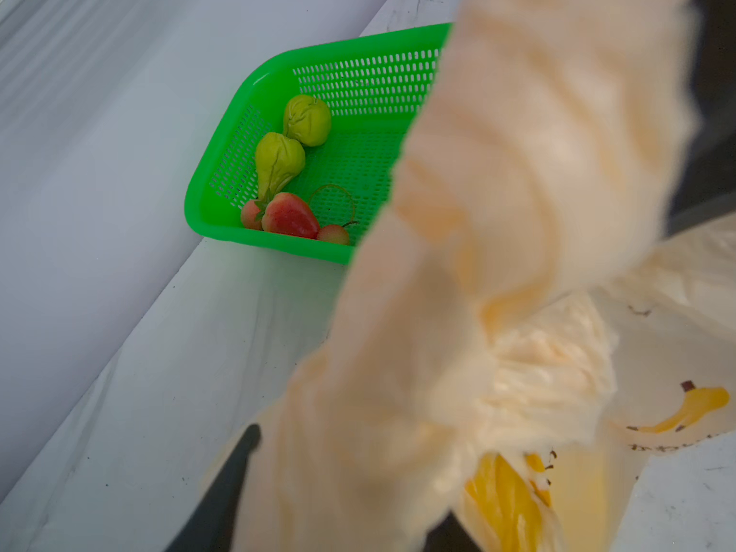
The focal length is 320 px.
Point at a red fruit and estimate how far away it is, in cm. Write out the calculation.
Pixel: (290, 218)
Opposite edges: (265, 210), (316, 218)
Apparent size = sqrt((316 - 265)^2 + (218 - 210)^2) = 52 px
True size: about 6.1 cm
Distance = focal length * true size / apparent size = 320 * 6.1 / 52 = 37.5 cm
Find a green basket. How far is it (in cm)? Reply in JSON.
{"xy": [370, 74], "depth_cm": 40.2}
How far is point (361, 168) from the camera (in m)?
0.428
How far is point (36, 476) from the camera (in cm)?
44.7
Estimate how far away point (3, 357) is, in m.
0.401
